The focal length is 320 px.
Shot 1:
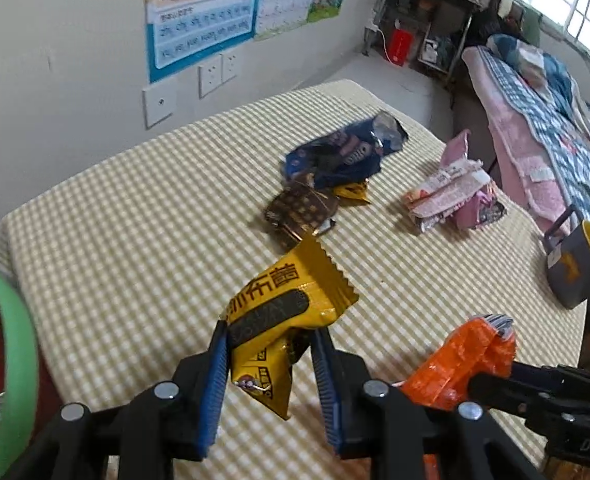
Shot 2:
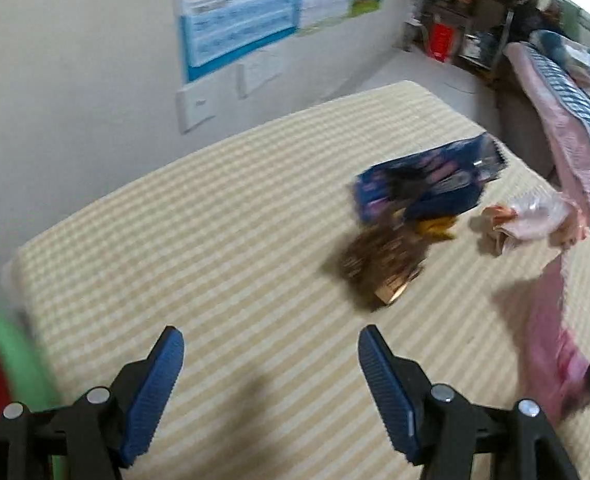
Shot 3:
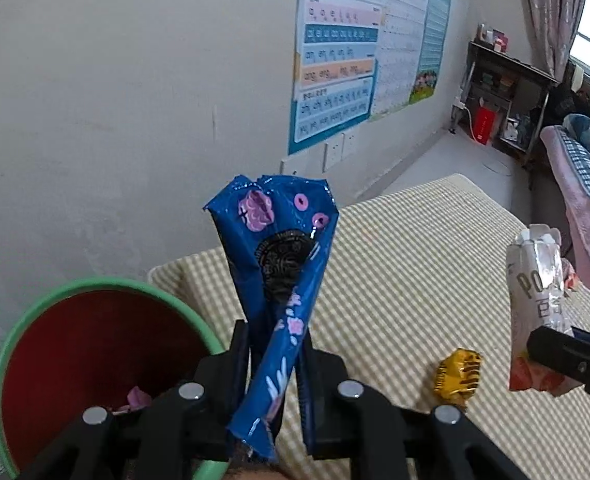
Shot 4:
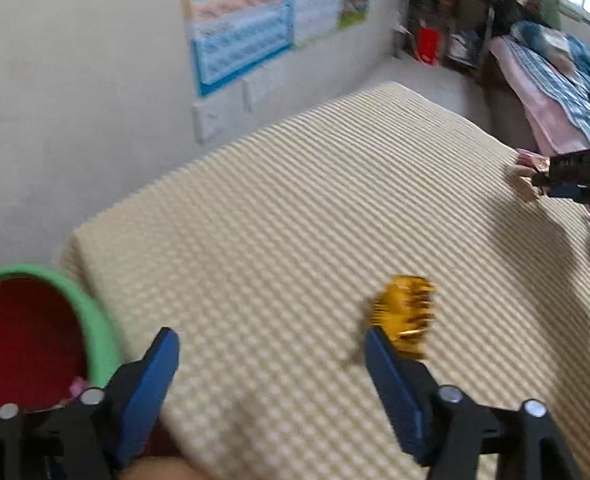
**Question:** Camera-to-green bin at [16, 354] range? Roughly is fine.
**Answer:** 240 mm

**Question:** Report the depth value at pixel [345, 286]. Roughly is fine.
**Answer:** 247 mm

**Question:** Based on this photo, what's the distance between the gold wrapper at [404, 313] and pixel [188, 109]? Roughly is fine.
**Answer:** 545 mm

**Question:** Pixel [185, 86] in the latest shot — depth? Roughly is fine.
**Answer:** 523 mm

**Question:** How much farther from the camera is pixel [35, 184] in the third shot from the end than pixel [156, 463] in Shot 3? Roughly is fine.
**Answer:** 266 mm

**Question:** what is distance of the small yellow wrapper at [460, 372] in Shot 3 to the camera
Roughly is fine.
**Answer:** 246 mm

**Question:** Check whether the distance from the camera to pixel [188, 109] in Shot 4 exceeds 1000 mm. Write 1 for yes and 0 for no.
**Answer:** 0

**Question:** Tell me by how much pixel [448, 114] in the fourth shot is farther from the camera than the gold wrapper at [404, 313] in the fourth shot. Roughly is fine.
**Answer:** 253 mm

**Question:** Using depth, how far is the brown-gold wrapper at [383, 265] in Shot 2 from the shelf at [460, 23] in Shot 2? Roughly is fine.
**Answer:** 2471 mm

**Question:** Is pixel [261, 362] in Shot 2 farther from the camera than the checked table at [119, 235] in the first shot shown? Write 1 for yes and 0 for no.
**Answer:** 0

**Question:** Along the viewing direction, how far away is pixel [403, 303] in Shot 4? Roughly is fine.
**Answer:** 205 mm

